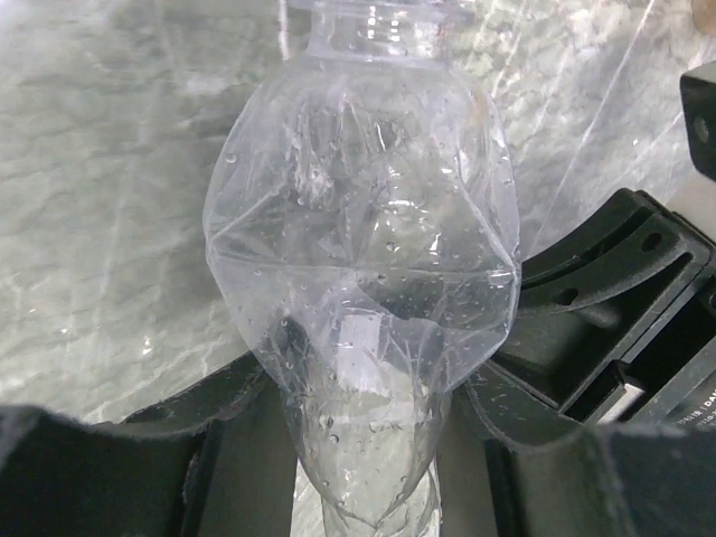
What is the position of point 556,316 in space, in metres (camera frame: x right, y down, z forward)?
(0.072, 0.017, 0.169)

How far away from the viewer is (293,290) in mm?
102

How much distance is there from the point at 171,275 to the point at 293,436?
0.070m

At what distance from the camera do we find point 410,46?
0.118m

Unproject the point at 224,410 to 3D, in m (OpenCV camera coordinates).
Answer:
(-0.022, 0.023, 0.080)

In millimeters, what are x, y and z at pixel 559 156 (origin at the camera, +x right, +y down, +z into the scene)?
(99, -55, 229)

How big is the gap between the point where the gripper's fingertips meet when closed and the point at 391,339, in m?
0.049

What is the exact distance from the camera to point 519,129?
0.206 meters

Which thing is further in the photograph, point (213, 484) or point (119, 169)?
point (119, 169)

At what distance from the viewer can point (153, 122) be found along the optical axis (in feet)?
0.428

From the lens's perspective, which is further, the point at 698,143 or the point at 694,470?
the point at 698,143

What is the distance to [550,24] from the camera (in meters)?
0.189

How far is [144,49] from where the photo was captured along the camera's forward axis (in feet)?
0.401

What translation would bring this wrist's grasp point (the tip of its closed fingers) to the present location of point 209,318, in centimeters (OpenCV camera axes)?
(-5.4, -0.2, 1.6)

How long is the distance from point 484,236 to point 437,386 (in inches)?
1.36

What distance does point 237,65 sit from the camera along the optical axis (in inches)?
5.32

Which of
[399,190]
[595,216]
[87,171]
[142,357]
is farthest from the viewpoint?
[595,216]

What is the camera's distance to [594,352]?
0.166 metres

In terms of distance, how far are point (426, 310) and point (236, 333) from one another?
0.296 ft

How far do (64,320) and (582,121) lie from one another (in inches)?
8.94

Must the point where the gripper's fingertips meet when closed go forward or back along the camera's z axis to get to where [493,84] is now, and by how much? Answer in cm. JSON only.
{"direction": "forward", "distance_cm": 3.8}

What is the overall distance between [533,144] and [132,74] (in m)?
0.164

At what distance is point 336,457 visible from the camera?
0.105 m

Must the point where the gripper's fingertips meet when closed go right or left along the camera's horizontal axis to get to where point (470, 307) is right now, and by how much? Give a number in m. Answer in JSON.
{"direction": "right", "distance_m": 0.020}

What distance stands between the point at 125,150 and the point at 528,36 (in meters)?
0.152

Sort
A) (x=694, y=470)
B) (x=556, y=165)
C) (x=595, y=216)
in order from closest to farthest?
(x=694, y=470)
(x=595, y=216)
(x=556, y=165)
